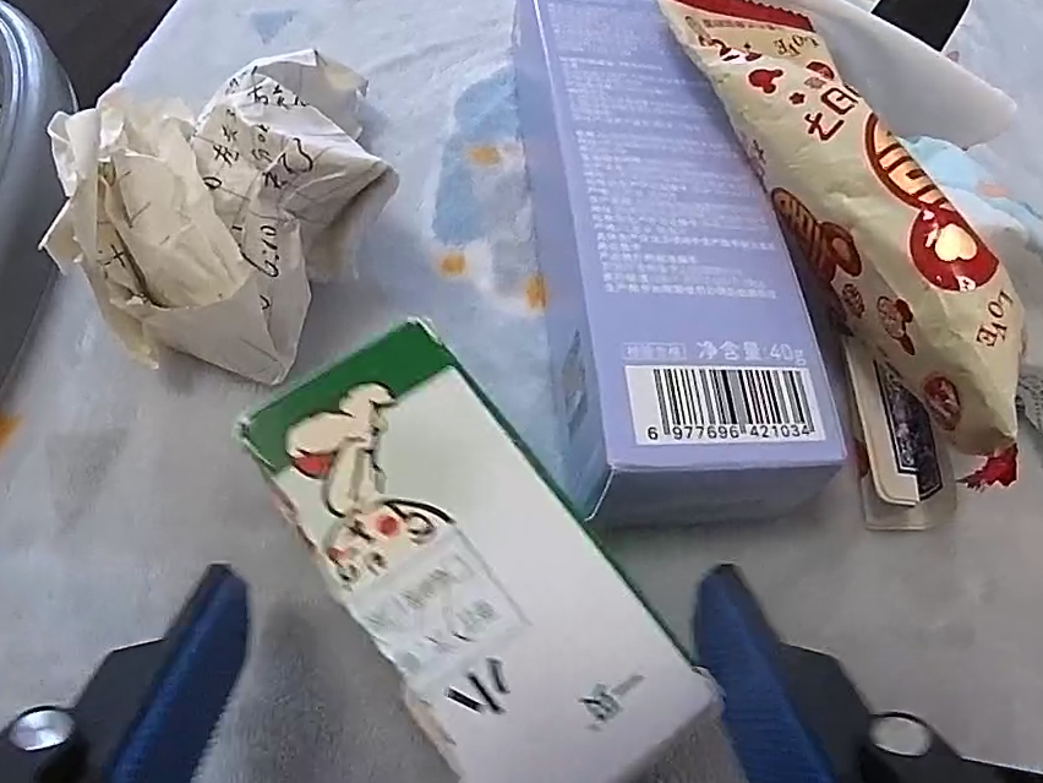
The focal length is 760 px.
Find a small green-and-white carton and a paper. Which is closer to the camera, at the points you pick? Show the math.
Small green-and-white carton: at (551, 688), depth ~ 10.0 cm
Paper: at (197, 228), depth ~ 12.5 cm
Comparison: 10.0 < 12.5
Closer: small green-and-white carton
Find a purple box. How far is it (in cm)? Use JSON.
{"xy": [694, 393], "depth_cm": 11.8}
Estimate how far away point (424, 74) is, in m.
0.196
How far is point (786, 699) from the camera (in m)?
0.080
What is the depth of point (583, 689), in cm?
10.0
